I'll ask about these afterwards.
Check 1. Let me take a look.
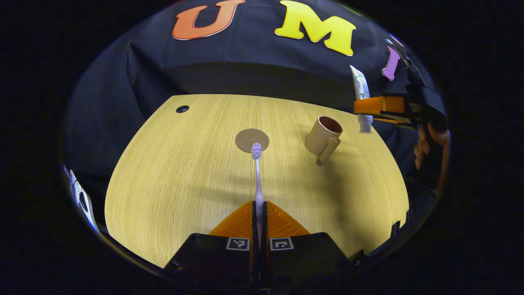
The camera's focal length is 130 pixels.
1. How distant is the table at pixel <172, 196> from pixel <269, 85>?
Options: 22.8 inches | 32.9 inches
22.8 inches
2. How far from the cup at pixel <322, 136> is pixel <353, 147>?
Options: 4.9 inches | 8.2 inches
8.2 inches
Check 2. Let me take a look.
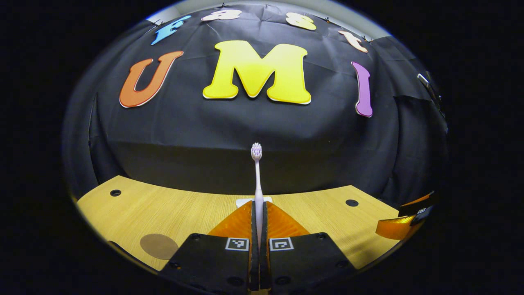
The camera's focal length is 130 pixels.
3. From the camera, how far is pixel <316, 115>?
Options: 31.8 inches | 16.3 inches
16.3 inches
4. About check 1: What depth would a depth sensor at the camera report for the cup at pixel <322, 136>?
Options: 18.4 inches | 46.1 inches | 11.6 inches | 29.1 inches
11.6 inches
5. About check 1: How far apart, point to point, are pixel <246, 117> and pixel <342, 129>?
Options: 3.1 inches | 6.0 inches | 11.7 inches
11.7 inches
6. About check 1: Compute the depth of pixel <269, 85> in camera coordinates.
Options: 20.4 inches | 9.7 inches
20.4 inches
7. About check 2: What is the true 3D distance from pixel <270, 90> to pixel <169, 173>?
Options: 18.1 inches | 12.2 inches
18.1 inches
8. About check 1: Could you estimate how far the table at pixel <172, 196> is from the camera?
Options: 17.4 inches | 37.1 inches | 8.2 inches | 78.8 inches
8.2 inches
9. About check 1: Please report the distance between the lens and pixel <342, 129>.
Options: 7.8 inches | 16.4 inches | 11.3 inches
11.3 inches
